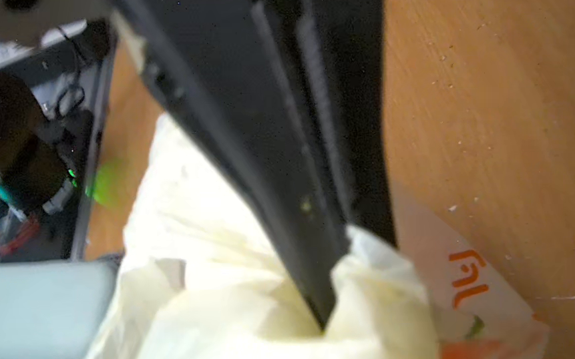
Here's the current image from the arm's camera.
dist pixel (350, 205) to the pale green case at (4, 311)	401 mm.
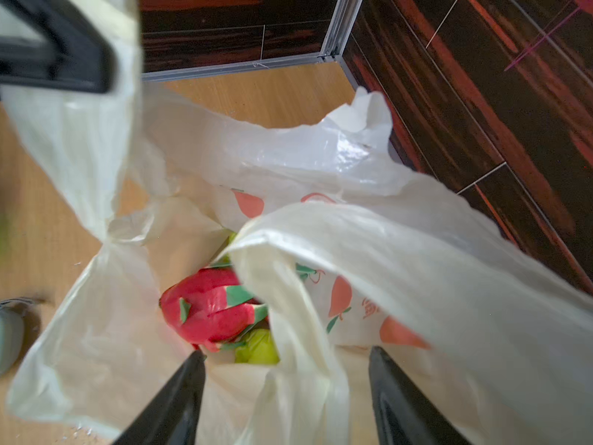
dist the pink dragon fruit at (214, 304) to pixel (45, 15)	259 mm.
